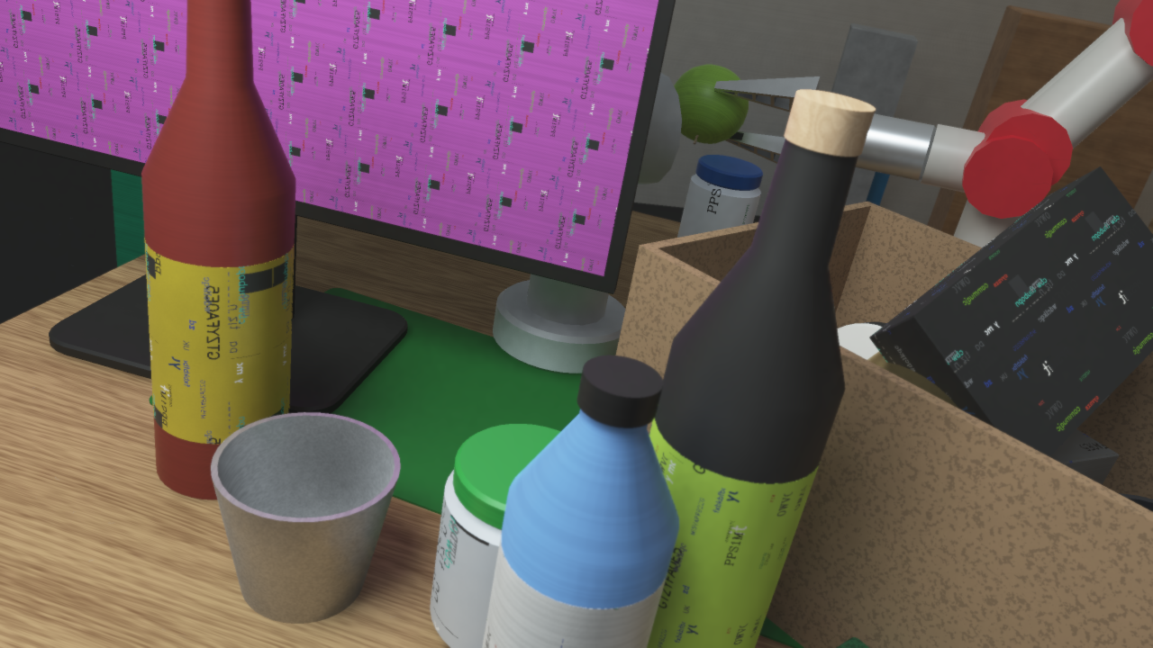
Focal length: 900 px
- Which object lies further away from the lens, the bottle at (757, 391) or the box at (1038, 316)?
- The box.
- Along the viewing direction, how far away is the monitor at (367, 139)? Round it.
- 24 inches.
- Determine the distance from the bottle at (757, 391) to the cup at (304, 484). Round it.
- 11 inches.
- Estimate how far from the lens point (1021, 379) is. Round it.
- 17 inches.
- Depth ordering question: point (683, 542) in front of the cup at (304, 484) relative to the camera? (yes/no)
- Yes.
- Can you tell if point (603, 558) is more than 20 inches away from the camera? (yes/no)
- No.
